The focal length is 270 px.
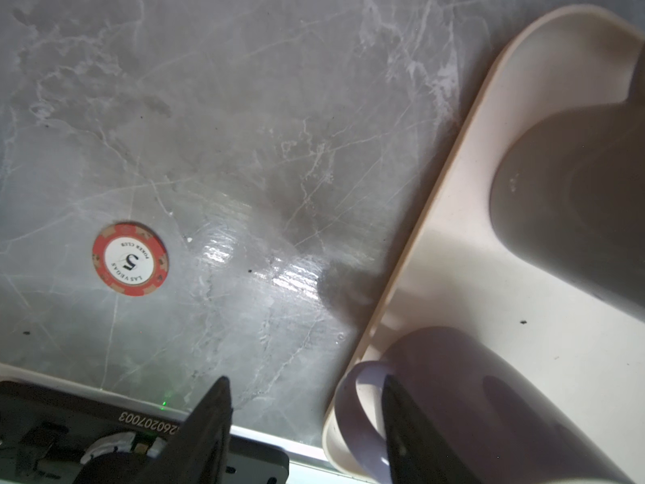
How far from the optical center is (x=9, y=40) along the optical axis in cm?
11.3

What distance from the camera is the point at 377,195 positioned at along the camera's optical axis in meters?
0.149

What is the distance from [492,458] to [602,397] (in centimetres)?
17.3

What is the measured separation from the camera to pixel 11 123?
0.401 ft

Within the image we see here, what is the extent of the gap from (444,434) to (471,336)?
0.277 feet

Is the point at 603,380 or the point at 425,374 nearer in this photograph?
the point at 425,374

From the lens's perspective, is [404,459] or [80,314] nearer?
[404,459]

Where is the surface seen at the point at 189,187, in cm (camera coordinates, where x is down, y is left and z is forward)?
(-2.7, 7.1, 13.9)

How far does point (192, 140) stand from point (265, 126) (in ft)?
0.123

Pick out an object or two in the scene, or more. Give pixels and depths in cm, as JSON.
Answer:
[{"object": "red-and-white poker chip", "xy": [130, 259], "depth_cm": 14.5}]

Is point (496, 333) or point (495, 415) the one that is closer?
point (495, 415)

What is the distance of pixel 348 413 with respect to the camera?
111mm

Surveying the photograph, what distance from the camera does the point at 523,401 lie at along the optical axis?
122 millimetres

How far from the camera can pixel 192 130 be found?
131mm

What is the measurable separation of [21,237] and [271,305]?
0.460 ft

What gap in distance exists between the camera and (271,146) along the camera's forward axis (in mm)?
137

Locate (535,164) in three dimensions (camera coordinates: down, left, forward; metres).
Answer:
(-0.033, -0.095, 0.128)

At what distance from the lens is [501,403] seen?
0.119 m
